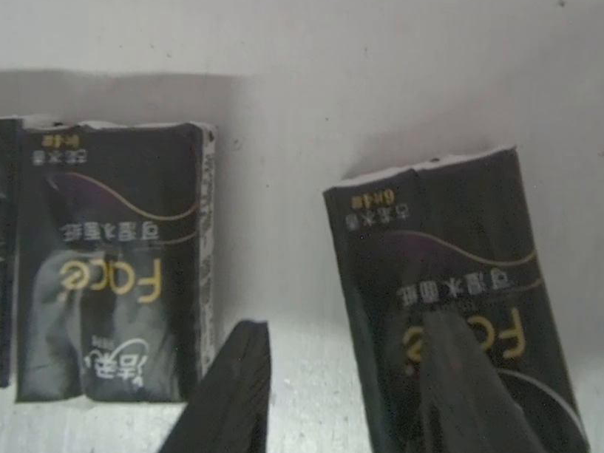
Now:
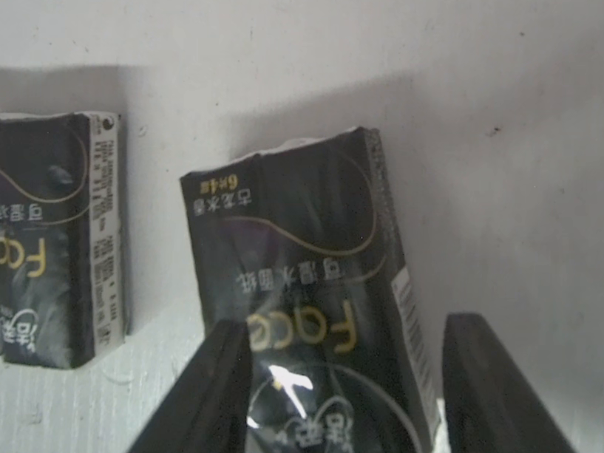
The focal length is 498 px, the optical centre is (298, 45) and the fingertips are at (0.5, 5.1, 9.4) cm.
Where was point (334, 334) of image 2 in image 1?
[502, 340]
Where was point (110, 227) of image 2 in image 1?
[209, 246]
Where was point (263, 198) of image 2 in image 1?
[423, 212]
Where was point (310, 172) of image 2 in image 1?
[471, 187]
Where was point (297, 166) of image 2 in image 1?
[457, 182]
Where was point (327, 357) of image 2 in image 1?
[496, 362]
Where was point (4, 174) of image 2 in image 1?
[108, 188]
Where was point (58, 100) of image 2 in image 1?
[130, 109]
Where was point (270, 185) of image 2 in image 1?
[429, 199]
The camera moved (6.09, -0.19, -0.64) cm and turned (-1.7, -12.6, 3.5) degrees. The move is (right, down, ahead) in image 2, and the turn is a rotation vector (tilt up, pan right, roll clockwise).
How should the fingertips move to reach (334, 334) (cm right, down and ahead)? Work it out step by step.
Match in image 1: (502, 340)
Lens distortion: small
Without the rotation = (502, 340) rotated by (1.7, 12.6, -3.5) degrees = (660, 339)
Parallax in x = 660 - 334 = 326 px
Pixels from centre = 660 - 298 = 362 px
Depth = (focal length · move right - pixels from centre · move ahead) / parallax = (498 · 6.09 - 362 · (-0.64)) / 326 = (3032.82 - (-231.68)) / 326 = 3264.5 / 326 = 10.0 cm
Right of the camera ≈ 0.7 cm
Down from the camera ≈ 5.4 cm
Offset = (right, down, depth) - fingertips = (0.7, 5.4, 10.0) - (0.5, 5.1, 9.4) = (0.2, 0.3, 0.6) cm
Between the fingers? yes
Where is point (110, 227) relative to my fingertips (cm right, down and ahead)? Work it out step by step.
Match in image 1: (209, 246)
Lens distortion: small
Without the rotation = (209, 246) rotated by (1.7, 12.6, -3.5) degrees = (331, 228)
Parallax in x = 331 - 110 = 221 px
Pixels from centre = 331 - 298 = 33 px
Depth = (focal length · move right - pixels from centre · move ahead) / parallax = (498 · 6.09 - 33 · (-0.64)) / 221 = (3032.82 - (-21.12)) / 221 = 3053.94 / 221 = 13.8 cm
Right of the camera ≈ -5.2 cm
Down from the camera ≈ 4.7 cm
Offset = (right, down, depth) - fingertips = (-5.2, 4.7, 13.8) - (0.5, 5.1, 9.4) = (-5.7, -0.4, 4.4) cm
Between the fingers? no
